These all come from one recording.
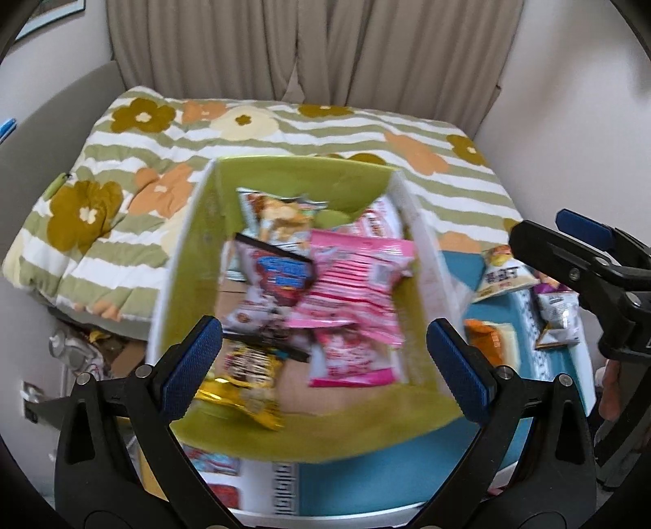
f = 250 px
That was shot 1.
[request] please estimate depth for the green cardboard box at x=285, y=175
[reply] 32.3 cm
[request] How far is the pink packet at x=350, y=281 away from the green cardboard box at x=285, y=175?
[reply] 16.7 cm
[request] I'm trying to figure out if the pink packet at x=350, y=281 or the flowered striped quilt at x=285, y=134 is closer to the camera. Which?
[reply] the pink packet
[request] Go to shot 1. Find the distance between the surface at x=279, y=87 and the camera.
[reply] 106.0 cm
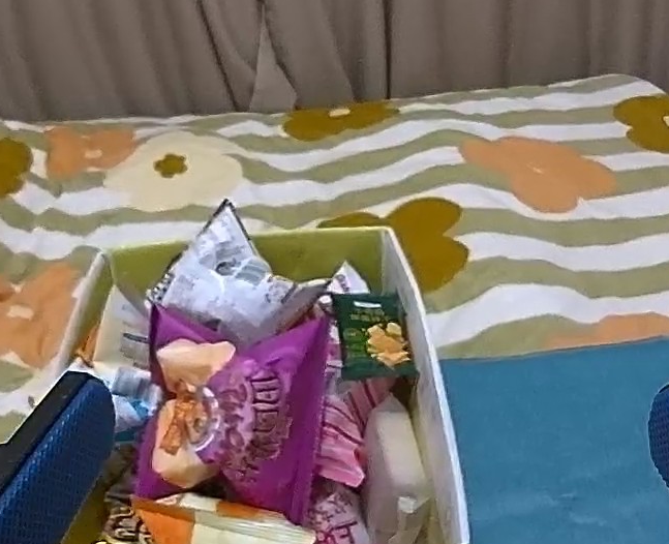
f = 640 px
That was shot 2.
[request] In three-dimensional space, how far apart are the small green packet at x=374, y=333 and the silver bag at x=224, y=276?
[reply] 12.1 cm
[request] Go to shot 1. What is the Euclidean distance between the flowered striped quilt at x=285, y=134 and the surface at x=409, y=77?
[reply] 81.2 cm
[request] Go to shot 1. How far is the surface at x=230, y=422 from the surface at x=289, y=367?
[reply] 10.7 cm
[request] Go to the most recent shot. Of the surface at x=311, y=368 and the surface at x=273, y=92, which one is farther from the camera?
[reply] the surface at x=273, y=92
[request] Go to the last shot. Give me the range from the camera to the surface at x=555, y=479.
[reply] 47.6 cm
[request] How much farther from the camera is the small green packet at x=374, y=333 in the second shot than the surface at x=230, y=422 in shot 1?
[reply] 30.6 cm
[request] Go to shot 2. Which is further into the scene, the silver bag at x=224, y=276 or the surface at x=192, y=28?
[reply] the surface at x=192, y=28
